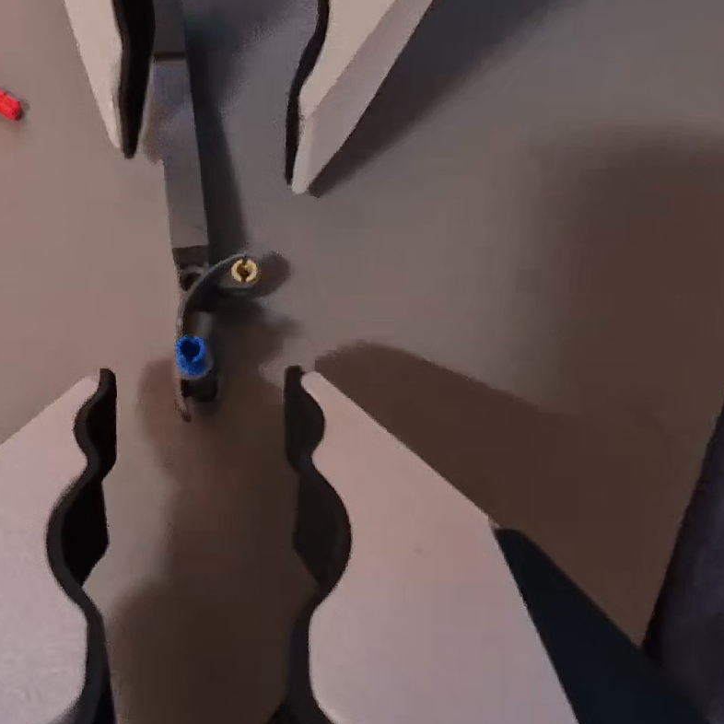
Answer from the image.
Check if the grey table at pixel (467, 260) is closer to camera than the blue pin at pixel (192, 351).
Answer: No
Please tell me the depth of the spot at (315, 252) as seen from the camera.
Answer: 177 mm
please estimate depth for the spot at (64, 89)
Answer: 175 mm
Guess how far the spot at (361, 195) is from the lens.
Answer: 182 mm
The blue pin at pixel (192, 351) to the grey table at pixel (467, 260), how far?
Answer: 69 mm
